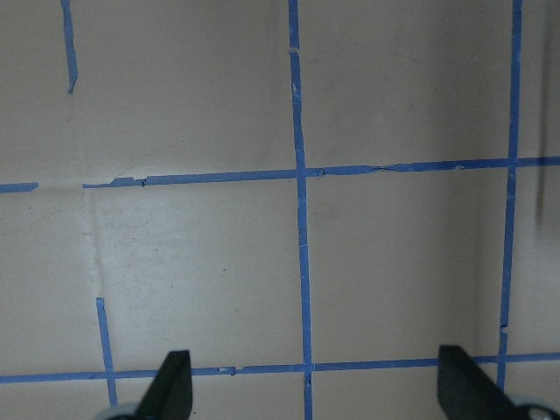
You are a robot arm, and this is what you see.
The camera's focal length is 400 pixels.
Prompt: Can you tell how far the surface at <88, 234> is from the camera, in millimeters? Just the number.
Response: 472

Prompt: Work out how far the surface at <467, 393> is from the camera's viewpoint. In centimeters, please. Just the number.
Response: 12.1

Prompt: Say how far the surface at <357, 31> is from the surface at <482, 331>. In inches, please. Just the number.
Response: 14.9

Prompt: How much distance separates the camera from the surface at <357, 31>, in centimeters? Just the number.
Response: 43.2

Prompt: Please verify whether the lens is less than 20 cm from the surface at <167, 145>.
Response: no

